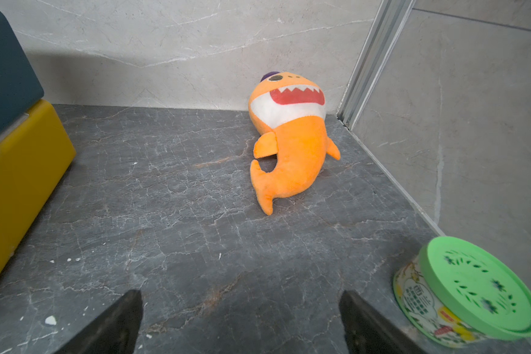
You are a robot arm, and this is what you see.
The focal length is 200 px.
| left or right from the fingertips to the orange shark plush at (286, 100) | right |
| the lowest yellow drawer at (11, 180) depth | 17.9 centimetres |
| the green lid horizontal offset from tool tip | 16.8 centimetres right |
| sideways alignment to the green-lidded tin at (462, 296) | 15.0 centimetres right |
| required lateral move for the lowest yellow drawer | left |
| Own-frame vertical fingertip shift toward the orange shark plush | up |
| the green-lidded tin forward offset from the fingertips along the gripper's pointing direction | 3.6 centimetres |
